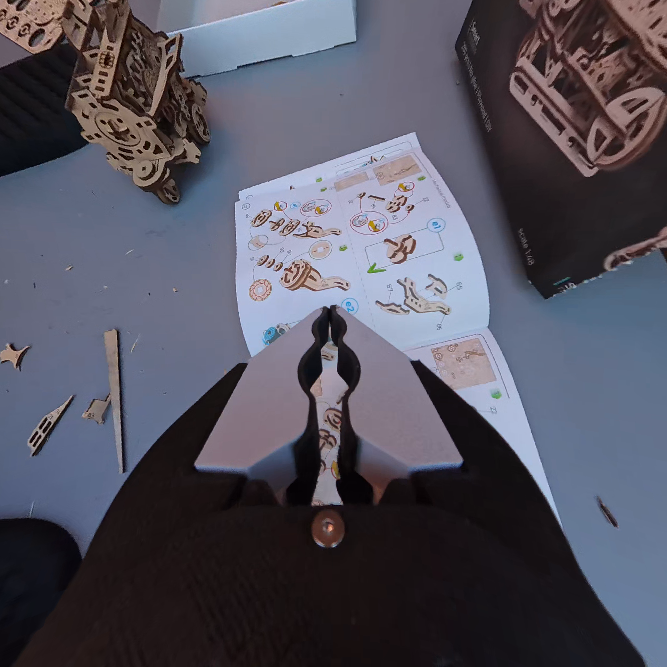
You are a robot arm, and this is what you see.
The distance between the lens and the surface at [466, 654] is 4 cm.
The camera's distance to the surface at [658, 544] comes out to 13 cm.
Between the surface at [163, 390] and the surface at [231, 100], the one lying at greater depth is the surface at [231, 100].
